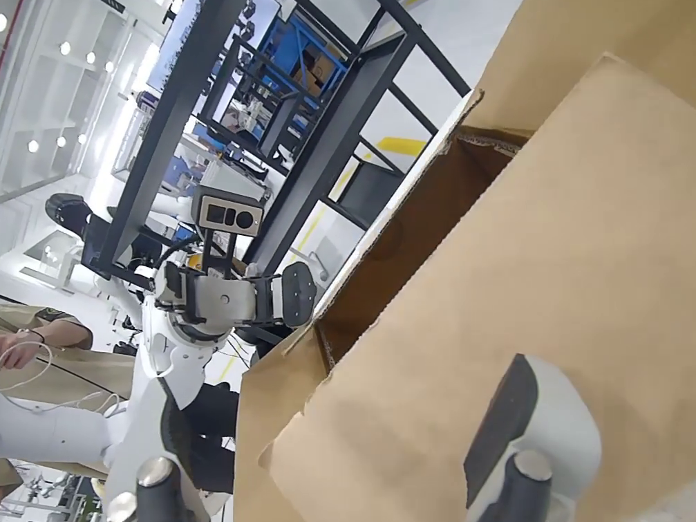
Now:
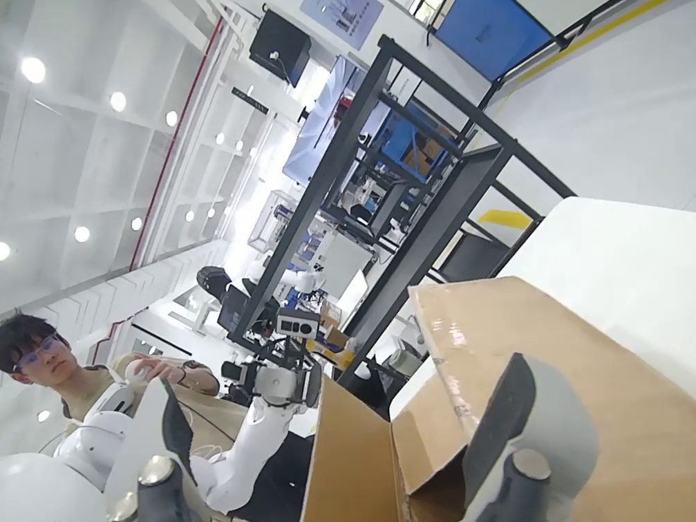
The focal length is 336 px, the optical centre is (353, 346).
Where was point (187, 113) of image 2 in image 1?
[21, 15]
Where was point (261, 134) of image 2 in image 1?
[118, 45]
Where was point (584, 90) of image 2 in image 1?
[478, 14]
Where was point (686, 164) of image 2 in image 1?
hidden
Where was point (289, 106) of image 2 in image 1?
[152, 12]
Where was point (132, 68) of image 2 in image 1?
out of view
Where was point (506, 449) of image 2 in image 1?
on the gripper
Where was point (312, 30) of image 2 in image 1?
out of view
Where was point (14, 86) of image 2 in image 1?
out of view
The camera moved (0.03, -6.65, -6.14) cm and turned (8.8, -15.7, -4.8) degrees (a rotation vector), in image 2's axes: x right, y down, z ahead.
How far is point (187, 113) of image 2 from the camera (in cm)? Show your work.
Same point in image 1: (21, 15)
Lens distortion: too large to triangulate
Depth ≈ 430.2 cm
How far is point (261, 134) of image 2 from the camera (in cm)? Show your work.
Same point in image 1: (118, 45)
Lens distortion: too large to triangulate
Depth ≈ 511.2 cm
